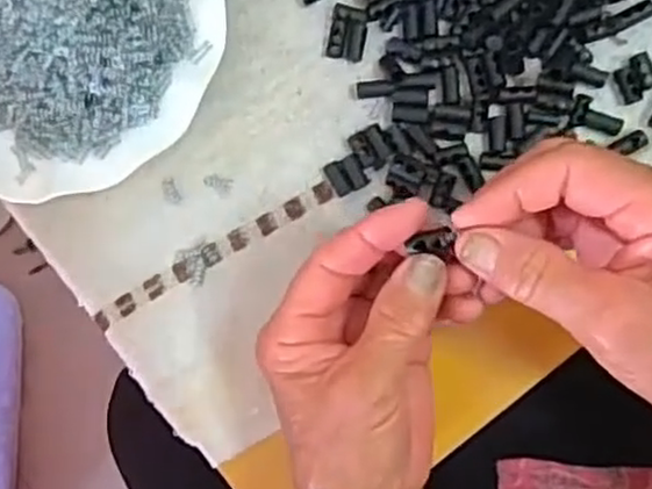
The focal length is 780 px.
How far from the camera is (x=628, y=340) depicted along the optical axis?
279 millimetres

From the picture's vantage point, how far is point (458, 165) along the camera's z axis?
0.410 metres

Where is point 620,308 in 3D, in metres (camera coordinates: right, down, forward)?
(0.098, 0.022, 0.280)

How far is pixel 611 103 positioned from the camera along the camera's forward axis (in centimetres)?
41.1

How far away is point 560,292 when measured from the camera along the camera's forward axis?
0.287m

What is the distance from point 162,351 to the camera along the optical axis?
0.418 m

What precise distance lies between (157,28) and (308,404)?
21.2 cm

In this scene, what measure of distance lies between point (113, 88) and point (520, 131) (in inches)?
8.14

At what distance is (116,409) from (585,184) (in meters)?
0.368

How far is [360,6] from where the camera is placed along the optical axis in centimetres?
42.6

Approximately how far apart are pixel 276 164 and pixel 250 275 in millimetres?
62

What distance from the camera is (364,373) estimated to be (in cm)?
30.6

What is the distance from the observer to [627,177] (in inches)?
11.15

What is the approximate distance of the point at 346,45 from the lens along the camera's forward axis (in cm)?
41.8

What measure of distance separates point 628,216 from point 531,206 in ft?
0.106

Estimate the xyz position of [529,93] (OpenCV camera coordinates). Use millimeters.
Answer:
(100, -75, 412)

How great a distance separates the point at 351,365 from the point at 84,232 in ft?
0.622

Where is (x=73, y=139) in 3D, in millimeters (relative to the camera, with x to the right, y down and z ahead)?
(-135, -55, 405)
